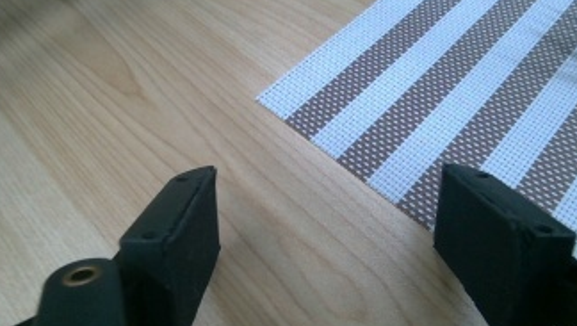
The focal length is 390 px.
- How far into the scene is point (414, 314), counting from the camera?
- It's 96 mm away.
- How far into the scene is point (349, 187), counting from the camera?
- It's 115 mm away.
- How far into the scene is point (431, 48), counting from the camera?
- It's 142 mm away.
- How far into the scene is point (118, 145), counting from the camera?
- It's 129 mm away.
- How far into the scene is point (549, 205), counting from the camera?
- It's 108 mm away.
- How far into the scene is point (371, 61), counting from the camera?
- It's 141 mm away.
